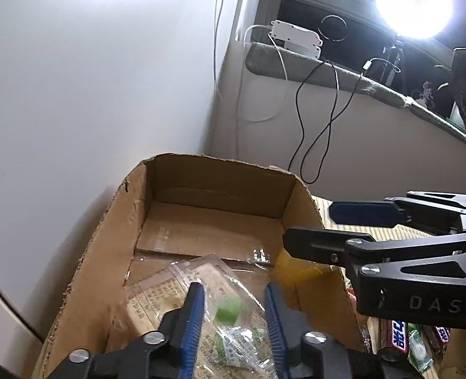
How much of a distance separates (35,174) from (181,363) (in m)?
0.146

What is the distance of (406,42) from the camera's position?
960 millimetres

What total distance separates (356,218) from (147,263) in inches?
6.94

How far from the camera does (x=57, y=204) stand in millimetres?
158

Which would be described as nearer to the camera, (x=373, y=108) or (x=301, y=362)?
(x=301, y=362)

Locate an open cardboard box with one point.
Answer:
[103,264]

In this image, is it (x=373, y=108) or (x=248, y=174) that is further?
(x=373, y=108)

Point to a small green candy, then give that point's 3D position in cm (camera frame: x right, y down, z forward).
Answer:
(229,314), at (-0.2, 7.8, 14.6)

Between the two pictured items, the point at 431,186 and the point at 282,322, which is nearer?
the point at 282,322

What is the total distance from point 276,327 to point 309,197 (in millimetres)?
172

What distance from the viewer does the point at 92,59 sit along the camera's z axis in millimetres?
153

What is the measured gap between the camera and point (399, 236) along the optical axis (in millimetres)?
324

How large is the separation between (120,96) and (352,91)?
0.536m

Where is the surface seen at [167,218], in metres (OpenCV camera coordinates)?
(-0.070, 0.030, 0.260)

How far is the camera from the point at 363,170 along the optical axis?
63.4 cm

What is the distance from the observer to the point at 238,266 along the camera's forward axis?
0.225 m

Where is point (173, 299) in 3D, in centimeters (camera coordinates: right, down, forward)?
(-3.7, 6.7, 14.5)

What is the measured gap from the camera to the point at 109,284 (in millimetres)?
161

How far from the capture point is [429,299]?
2.35 inches

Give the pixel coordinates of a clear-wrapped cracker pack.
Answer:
(215,347)
